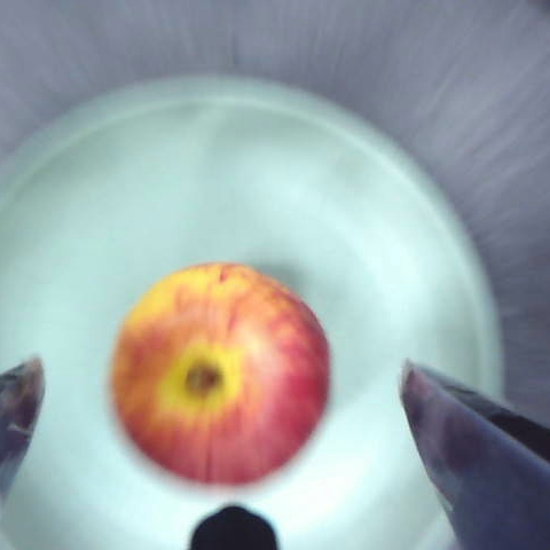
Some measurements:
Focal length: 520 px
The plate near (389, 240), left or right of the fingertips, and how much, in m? 0.062 meters to the right
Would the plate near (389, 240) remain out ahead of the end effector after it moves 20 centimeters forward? nope
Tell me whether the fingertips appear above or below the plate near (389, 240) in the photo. below
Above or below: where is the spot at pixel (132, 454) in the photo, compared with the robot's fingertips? below
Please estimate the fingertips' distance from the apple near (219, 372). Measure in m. 0.003 meters
